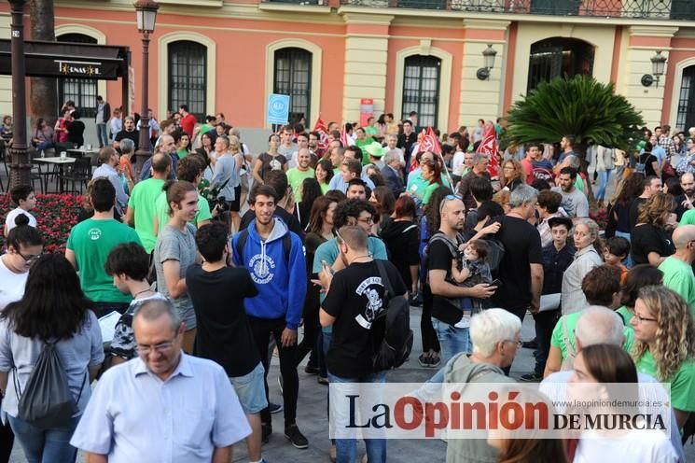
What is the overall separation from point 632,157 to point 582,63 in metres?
9.94

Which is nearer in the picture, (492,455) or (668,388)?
(492,455)

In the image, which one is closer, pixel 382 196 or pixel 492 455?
pixel 492 455

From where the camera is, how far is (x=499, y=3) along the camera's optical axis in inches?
925

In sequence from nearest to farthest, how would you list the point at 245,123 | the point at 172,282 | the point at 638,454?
the point at 638,454 → the point at 172,282 → the point at 245,123

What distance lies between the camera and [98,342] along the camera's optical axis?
3.99 m

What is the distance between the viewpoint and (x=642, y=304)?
3.90 meters

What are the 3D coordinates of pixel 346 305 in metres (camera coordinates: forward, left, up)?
(4.57, 0.01, -0.48)

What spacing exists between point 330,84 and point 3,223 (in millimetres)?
15923

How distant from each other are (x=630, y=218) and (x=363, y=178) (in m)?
3.24

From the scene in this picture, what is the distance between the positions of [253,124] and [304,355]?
18.2 metres

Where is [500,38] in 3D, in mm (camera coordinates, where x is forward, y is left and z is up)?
(23344, -5013, 6312)

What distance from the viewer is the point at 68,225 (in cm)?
946

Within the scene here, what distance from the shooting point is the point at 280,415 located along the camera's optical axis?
5926 millimetres

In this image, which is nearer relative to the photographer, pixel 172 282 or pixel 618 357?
pixel 618 357

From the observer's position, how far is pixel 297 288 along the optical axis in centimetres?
521

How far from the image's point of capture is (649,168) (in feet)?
46.9

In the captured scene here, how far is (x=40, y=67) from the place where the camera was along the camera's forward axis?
41.8ft

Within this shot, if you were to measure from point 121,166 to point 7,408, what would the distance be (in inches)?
260

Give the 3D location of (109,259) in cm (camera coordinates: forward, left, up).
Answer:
(425, 142, -16)

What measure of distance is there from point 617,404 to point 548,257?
13.3 ft

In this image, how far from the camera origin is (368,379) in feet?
15.6

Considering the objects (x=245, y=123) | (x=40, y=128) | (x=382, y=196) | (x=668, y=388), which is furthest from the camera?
(x=245, y=123)
